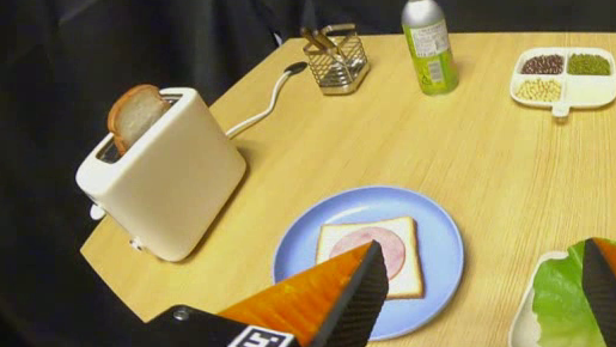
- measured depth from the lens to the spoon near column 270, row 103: 78 centimetres.
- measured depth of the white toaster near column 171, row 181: 51 centimetres.
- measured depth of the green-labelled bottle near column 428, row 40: 51 centimetres.
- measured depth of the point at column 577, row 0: 55 centimetres.
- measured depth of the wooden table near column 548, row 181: 38 centimetres.
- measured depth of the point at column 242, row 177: 64 centimetres.
